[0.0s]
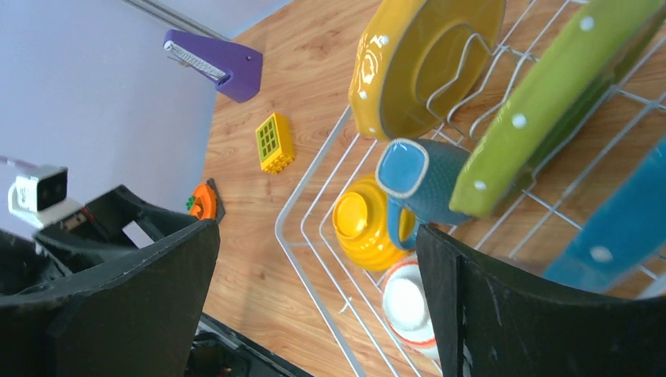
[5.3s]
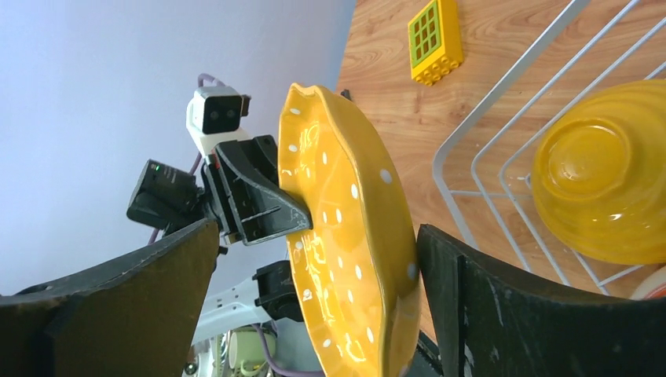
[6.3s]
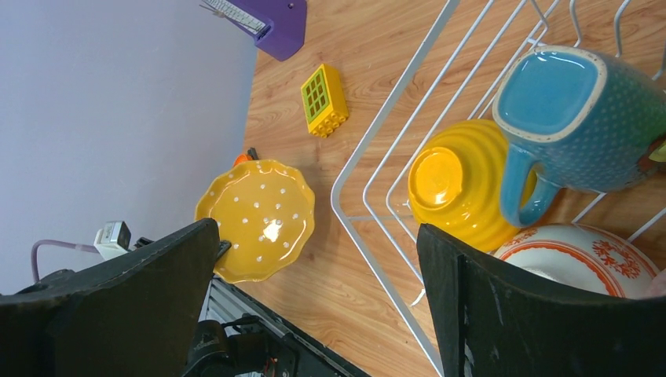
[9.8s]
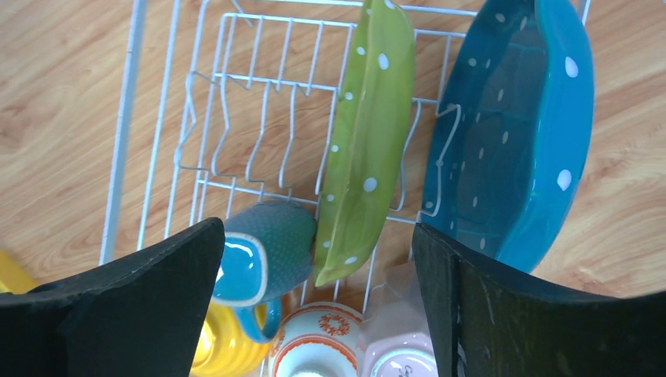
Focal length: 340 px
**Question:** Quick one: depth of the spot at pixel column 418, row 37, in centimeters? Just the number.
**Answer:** 32.3

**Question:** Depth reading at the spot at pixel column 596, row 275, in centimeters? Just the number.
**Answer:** 29.5

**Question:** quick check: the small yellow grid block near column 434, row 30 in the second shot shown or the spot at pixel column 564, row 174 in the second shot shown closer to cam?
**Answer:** spot at pixel column 564, row 174 in the second shot shown

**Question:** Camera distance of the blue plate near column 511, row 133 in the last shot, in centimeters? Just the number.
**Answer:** 17.8

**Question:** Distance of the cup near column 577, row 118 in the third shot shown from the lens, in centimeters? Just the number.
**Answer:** 16.3

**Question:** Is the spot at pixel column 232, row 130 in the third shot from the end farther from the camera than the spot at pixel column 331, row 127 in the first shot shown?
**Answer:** no

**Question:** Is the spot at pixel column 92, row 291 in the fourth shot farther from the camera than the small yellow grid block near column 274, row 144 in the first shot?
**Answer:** no

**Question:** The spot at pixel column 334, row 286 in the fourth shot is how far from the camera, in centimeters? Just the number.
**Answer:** 34.2

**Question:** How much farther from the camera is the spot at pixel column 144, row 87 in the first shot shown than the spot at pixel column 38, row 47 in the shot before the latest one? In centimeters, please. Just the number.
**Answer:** 21.5

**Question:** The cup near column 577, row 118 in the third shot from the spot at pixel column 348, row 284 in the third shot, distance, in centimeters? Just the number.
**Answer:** 35.3

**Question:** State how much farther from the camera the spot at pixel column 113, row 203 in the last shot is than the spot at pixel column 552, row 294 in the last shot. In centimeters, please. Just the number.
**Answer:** 19.5

